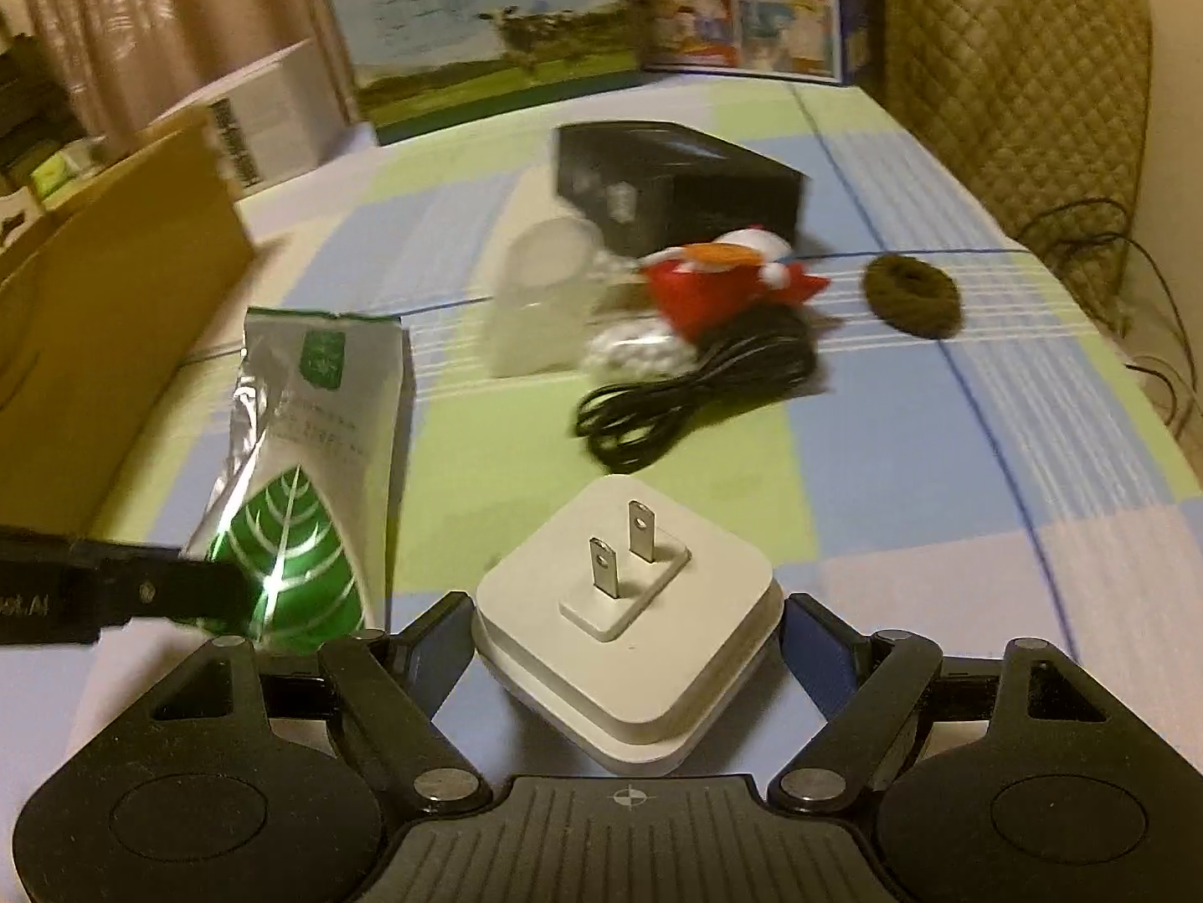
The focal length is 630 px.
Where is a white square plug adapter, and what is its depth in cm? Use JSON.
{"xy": [628, 616], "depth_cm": 11.9}
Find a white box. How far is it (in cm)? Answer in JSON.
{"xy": [279, 121], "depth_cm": 49.7}
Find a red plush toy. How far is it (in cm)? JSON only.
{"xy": [702, 288], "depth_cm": 21.7}
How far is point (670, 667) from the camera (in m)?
0.112
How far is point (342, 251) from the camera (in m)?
0.392
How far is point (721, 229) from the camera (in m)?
0.257
